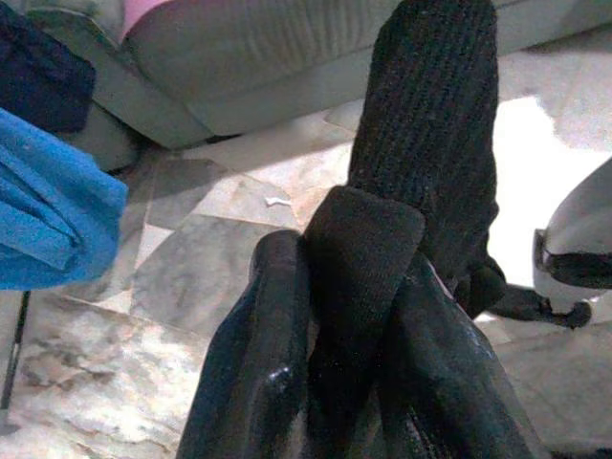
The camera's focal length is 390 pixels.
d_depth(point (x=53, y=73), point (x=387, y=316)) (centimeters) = 64
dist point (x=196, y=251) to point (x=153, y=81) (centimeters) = 42
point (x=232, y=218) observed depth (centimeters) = 100
